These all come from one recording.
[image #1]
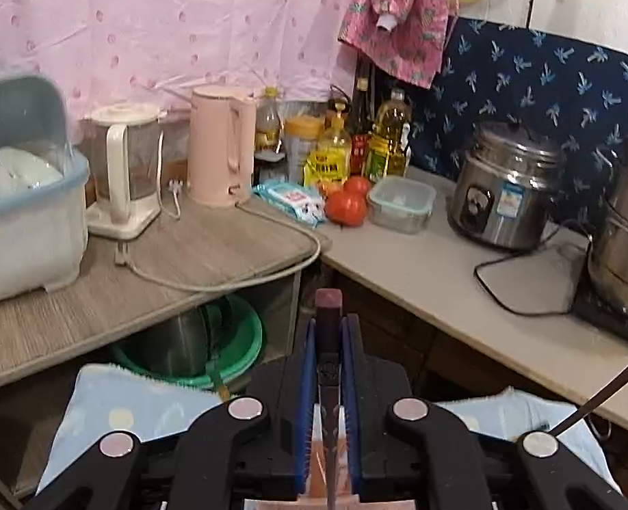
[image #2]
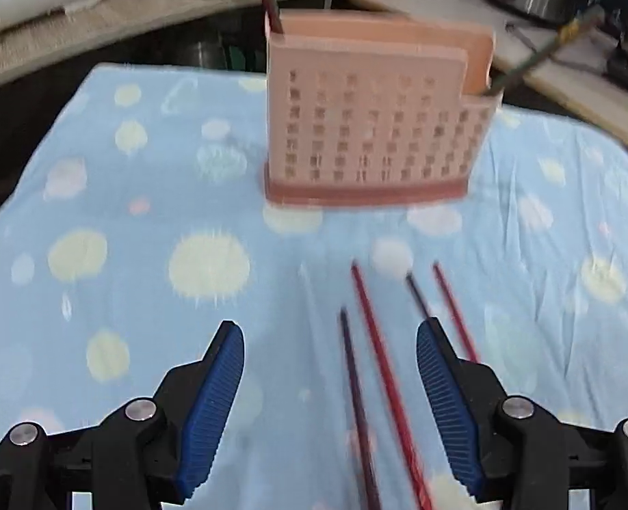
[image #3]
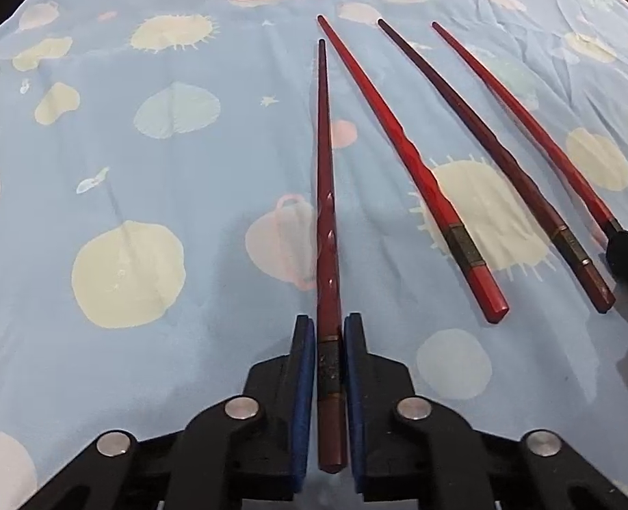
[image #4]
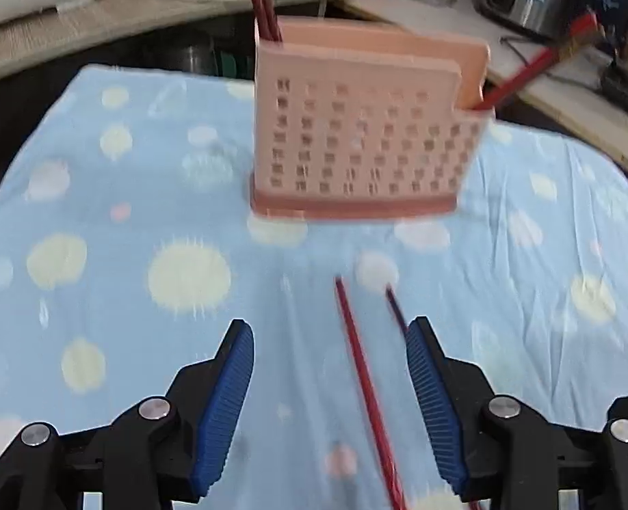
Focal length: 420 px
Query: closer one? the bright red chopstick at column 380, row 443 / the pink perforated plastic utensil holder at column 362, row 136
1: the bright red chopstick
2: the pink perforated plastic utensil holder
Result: 1
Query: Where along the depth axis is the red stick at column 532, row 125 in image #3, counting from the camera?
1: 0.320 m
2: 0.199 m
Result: 2
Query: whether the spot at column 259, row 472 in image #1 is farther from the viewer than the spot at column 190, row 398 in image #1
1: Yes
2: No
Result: 2
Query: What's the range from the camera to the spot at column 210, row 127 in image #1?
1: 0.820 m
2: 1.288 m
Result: 1
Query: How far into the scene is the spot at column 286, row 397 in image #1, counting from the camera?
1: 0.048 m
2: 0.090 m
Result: 2
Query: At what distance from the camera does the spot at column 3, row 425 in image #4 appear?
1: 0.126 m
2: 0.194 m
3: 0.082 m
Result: 2
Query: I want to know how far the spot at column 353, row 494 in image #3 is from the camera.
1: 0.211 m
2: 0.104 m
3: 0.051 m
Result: 2
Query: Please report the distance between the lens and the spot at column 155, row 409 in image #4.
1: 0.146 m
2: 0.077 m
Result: 2
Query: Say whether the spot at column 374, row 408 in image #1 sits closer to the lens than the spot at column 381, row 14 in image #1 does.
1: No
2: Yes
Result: 2
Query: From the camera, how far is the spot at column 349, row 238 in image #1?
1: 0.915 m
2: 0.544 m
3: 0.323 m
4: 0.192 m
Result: 1
